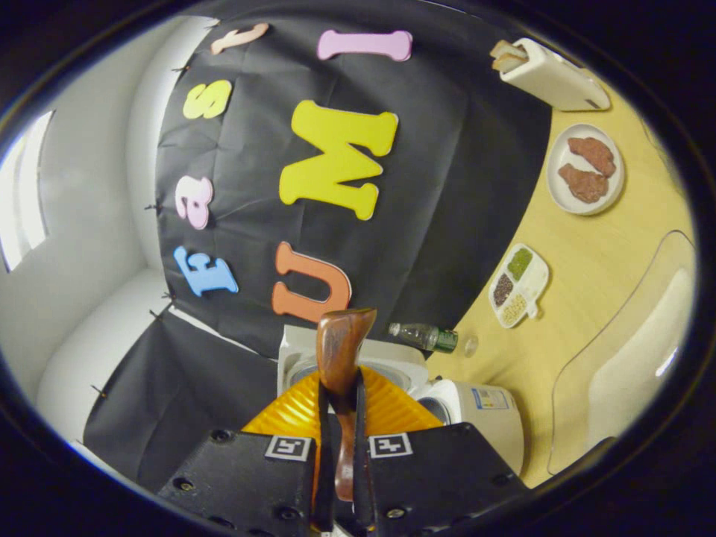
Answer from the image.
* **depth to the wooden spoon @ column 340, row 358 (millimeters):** 110
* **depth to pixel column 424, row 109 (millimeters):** 477
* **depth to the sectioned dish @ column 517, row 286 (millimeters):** 416
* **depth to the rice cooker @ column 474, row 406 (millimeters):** 227
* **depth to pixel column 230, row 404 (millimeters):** 828
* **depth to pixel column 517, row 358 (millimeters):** 335
